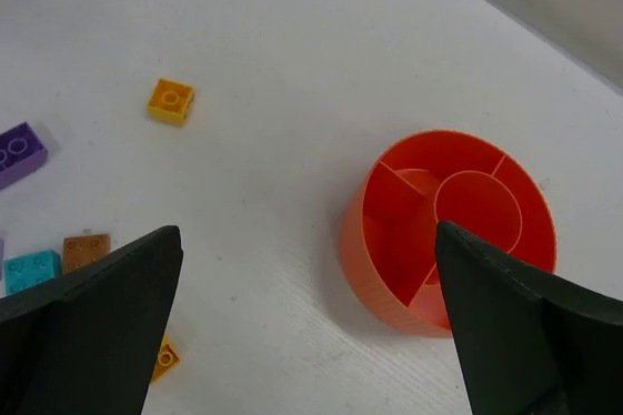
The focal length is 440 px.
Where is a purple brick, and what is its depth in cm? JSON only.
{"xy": [8, 157], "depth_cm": 34.6}
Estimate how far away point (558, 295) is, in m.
0.082
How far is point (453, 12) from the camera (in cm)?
51.9
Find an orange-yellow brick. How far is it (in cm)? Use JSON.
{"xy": [171, 100], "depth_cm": 39.0}
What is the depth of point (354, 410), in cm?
33.5
